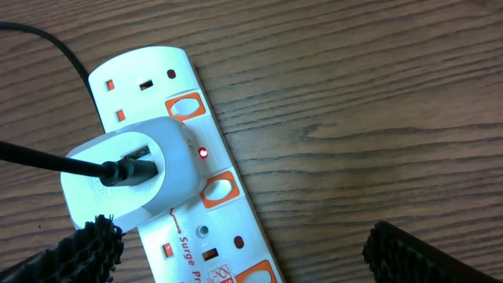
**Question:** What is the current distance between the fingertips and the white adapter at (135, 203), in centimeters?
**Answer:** approx. 5.5 centimeters

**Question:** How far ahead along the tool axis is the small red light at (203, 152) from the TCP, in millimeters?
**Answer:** approx. 64 millimeters

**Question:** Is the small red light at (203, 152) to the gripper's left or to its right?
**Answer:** left

